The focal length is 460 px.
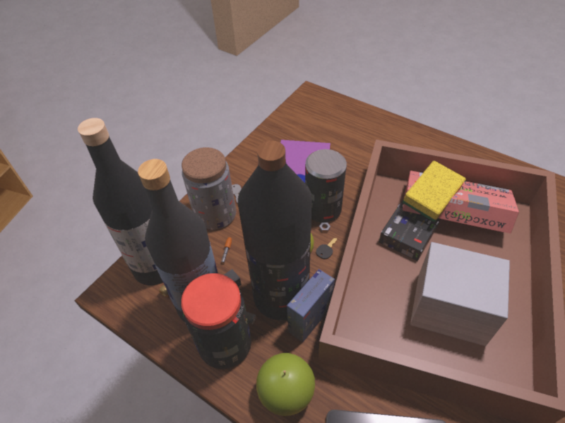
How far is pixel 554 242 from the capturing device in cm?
68.1

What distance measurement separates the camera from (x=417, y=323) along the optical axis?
2.201 ft

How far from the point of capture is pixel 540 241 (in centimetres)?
72.1

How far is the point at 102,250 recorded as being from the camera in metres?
1.64

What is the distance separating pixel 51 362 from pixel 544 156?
1.94 metres

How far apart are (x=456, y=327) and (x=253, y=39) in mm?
2127

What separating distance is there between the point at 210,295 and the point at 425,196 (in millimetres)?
384

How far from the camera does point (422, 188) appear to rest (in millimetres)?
748

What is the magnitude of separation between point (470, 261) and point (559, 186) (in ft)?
1.12

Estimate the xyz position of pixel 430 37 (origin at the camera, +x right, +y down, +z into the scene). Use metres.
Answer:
(0.783, -0.922, 2.436)

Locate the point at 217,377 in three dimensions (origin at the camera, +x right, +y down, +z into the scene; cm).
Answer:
(-9.2, 23.4, 64.6)

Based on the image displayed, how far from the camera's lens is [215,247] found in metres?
0.79

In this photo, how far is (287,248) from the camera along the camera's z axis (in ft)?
1.81

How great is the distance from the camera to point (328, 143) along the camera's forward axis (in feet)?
3.05

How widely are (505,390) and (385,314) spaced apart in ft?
0.62

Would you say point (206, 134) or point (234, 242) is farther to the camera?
point (206, 134)

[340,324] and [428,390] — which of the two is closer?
[428,390]

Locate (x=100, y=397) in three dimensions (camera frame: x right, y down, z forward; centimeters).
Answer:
(-52.0, 53.4, 131.4)

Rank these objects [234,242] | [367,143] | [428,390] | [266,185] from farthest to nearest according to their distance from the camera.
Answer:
1. [367,143]
2. [234,242]
3. [428,390]
4. [266,185]

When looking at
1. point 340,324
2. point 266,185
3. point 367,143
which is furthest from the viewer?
point 367,143

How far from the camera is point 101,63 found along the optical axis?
2.38 meters

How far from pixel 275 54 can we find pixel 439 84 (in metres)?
0.83

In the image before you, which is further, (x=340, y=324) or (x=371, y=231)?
(x=371, y=231)
